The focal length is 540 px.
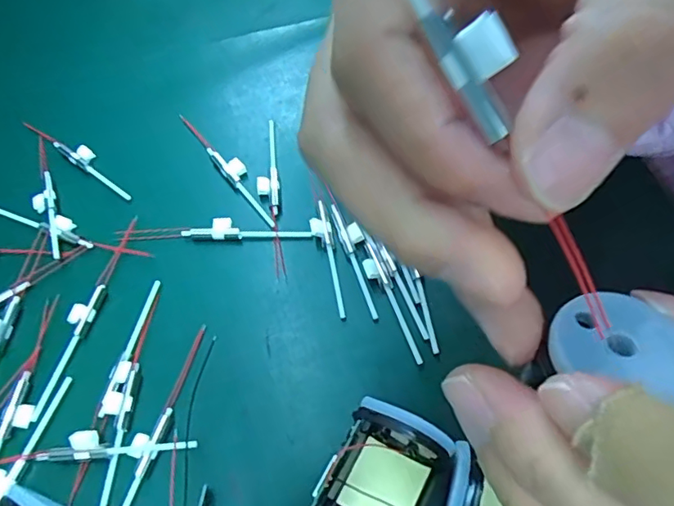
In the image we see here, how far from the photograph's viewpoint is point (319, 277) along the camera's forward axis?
0.241 metres

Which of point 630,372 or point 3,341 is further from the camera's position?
point 3,341

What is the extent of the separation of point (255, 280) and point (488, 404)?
0.528 feet

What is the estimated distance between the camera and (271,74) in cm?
56.7

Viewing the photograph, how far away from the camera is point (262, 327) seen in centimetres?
22.9

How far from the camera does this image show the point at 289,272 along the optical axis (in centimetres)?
24.4

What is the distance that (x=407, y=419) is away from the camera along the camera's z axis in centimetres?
19.1

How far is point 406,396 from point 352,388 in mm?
21

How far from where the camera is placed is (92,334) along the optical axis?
0.756ft

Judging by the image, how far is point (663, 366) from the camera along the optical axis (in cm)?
9.0

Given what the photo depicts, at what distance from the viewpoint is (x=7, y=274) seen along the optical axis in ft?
1.524

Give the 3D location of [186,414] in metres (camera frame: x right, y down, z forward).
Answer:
(-0.058, 0.062, 0.209)

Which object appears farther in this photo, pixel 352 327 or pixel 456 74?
pixel 352 327

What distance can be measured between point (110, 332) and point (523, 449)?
0.191 metres

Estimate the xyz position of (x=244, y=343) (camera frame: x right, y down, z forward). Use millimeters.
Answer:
(-38, 37, 224)

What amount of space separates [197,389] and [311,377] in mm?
45

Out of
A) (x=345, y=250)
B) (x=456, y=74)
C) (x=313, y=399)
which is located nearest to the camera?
(x=456, y=74)

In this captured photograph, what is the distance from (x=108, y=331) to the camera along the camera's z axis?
0.232 m

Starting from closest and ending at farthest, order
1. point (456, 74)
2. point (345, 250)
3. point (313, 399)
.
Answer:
point (456, 74) < point (313, 399) < point (345, 250)

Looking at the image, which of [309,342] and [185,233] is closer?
[309,342]

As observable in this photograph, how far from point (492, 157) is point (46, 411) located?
0.668ft

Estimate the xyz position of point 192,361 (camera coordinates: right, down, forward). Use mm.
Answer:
(-59, 44, 221)

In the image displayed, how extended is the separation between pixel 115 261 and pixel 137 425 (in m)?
0.077
